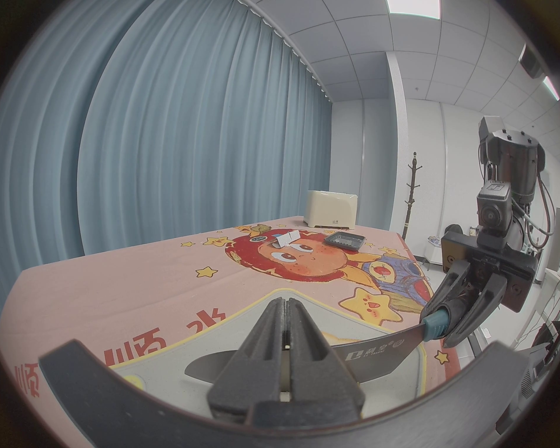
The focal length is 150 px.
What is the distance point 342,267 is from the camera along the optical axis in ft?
0.978

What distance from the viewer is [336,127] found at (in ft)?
8.304

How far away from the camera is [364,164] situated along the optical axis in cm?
238.4

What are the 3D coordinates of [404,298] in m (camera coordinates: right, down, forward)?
(0.195, 0.117, 0.184)

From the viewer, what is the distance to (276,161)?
1.474 m

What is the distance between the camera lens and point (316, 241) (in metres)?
0.462

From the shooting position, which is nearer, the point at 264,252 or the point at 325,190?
the point at 264,252

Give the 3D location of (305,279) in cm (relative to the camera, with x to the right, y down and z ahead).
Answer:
(4.2, 9.3, 24.8)

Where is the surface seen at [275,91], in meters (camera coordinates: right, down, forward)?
(-0.041, -1.324, 1.231)

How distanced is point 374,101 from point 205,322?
348.0 cm

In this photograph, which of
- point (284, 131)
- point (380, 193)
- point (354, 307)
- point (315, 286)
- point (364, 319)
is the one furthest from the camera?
point (380, 193)

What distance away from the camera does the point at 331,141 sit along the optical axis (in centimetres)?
262.9

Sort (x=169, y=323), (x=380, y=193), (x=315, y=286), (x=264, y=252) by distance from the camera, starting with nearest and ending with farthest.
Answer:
(x=169, y=323), (x=315, y=286), (x=264, y=252), (x=380, y=193)

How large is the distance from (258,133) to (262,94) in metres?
0.389

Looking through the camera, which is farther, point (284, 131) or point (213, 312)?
point (284, 131)

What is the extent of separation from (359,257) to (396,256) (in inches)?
4.98

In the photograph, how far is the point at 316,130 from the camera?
206.0cm

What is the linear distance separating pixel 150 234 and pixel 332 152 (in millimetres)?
2966

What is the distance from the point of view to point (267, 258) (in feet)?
1.046

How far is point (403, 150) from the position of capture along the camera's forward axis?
4.550 ft

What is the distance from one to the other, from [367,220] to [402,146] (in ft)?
4.636

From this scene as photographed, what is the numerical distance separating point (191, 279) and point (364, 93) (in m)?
3.388

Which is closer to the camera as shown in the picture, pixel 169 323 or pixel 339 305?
pixel 169 323
